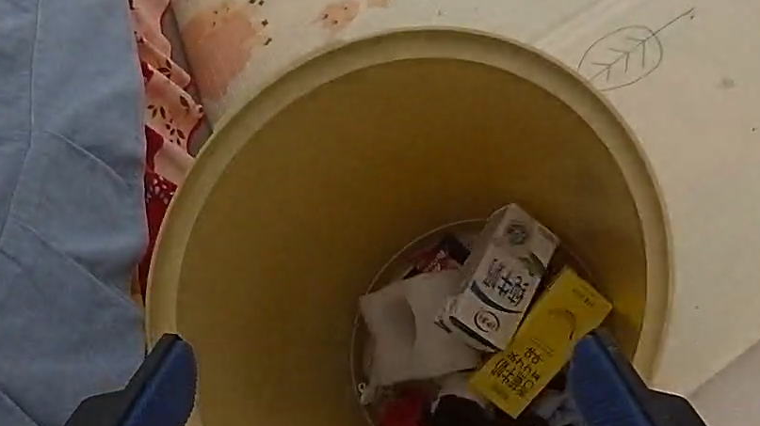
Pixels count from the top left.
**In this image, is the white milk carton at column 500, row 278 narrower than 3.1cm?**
no

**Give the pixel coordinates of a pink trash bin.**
There isn't a pink trash bin in this view.

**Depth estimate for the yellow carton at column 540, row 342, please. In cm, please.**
roughly 42.9cm

